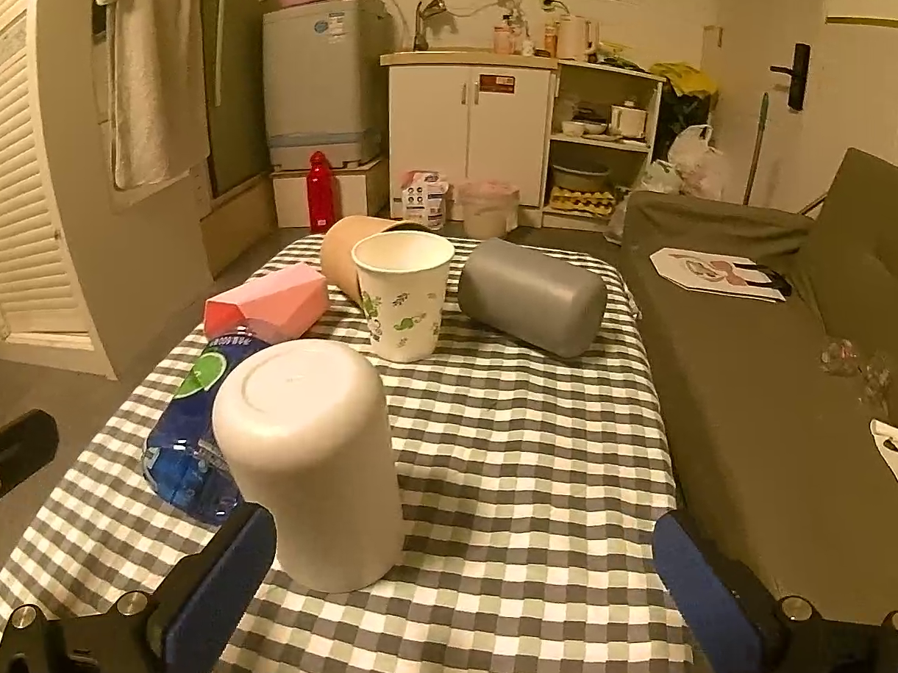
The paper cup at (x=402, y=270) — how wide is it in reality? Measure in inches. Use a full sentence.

From the image, the width of the paper cup at (x=402, y=270) is estimated at 2.3 in.

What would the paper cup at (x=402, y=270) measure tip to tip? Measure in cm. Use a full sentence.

The estimated length of the paper cup at (x=402, y=270) is 9.8 cm.

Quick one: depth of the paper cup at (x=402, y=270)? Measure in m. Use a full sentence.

The camera is separated from the paper cup at (x=402, y=270) by 0.286 m.

